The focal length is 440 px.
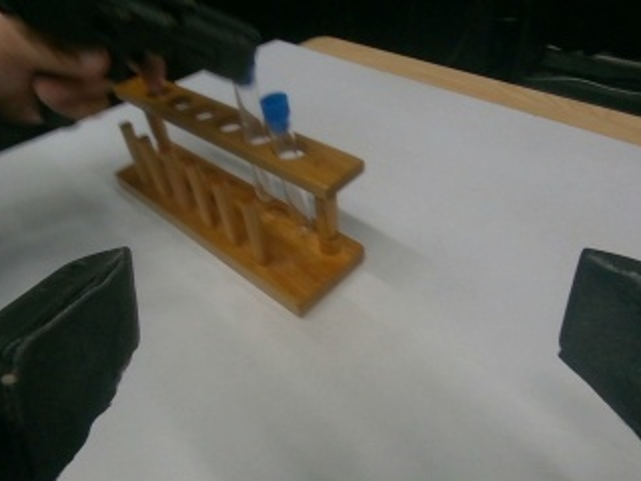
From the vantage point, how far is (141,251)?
1.111 ft

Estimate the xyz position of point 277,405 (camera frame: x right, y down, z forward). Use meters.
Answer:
(-0.024, 0.092, 0.240)

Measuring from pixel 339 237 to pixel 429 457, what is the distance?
0.15 meters

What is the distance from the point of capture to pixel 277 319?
28.3 centimetres

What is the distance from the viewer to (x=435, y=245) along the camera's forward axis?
0.32 metres

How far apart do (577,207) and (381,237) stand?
15.6 cm

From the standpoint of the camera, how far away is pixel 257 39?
0.24 m

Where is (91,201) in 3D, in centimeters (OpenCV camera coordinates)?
(-21.2, -3.6, 39.2)

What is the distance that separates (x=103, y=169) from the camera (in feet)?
1.42

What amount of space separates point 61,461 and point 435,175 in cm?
36.4

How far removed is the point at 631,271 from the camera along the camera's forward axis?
74 millimetres

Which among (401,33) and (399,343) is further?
(401,33)

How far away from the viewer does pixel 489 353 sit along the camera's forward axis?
0.26m

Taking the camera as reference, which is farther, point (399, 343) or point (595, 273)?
point (399, 343)

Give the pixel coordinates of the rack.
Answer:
[281,271]

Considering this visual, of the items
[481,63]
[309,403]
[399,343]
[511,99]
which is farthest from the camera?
[481,63]

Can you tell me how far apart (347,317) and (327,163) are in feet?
0.32

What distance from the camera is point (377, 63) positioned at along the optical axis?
617 mm
